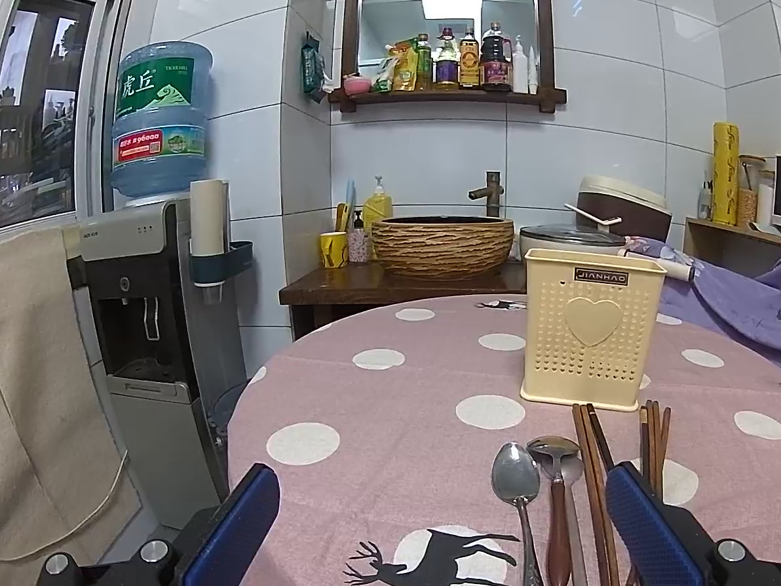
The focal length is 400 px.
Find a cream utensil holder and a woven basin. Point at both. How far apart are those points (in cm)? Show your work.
Cream utensil holder: at (591, 305), depth ≈ 37.0 cm
Woven basin: at (427, 246), depth ≈ 91.5 cm
Difference across the image ≈ 26.3 cm
Depth difference = 91.5 - 37.0 = 54.5 cm
Straight-line distance = √(difference across the image² + depth difference²) = √(26.3² + 54.5²) = 60.5 cm
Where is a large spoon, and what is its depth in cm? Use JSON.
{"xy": [514, 470], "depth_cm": 29.2}
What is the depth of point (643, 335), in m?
0.366
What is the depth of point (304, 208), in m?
1.066
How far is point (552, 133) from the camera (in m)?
1.175
